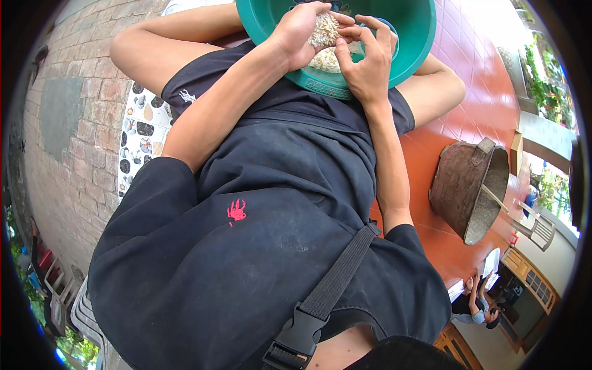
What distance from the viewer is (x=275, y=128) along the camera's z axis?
0.239m

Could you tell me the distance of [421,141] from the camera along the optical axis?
472 millimetres

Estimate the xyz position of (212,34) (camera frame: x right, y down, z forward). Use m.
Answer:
(-0.168, -0.306, 0.269)

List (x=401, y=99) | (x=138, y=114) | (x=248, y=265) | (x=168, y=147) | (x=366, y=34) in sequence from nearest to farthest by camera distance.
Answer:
(x=248, y=265) → (x=366, y=34) → (x=168, y=147) → (x=401, y=99) → (x=138, y=114)

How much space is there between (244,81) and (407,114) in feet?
1.014

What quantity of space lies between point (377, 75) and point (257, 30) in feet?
0.574

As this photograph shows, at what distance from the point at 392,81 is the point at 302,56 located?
7.21 inches

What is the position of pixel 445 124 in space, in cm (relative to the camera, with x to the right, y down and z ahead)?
(52.2, -20.7, 47.2)

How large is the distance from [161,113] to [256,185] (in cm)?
50.8

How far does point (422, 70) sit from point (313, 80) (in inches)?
11.93

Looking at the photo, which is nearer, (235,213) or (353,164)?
(235,213)

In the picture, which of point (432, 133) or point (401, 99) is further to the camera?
point (432, 133)

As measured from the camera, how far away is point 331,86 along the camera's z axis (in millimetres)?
257

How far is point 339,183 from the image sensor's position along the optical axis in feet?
0.869

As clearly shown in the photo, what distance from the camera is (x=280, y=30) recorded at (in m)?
0.165

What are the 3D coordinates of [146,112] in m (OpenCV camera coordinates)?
(-0.487, -0.237, 0.448)

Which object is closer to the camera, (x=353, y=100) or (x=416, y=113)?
(x=353, y=100)

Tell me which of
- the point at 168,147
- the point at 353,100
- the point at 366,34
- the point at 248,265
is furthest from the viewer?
the point at 353,100

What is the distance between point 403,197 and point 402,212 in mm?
30

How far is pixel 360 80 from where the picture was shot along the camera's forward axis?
0.225m

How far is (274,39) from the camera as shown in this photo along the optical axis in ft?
0.560

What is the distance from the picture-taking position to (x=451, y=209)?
43.6 centimetres

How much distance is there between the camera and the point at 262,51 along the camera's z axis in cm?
17.7
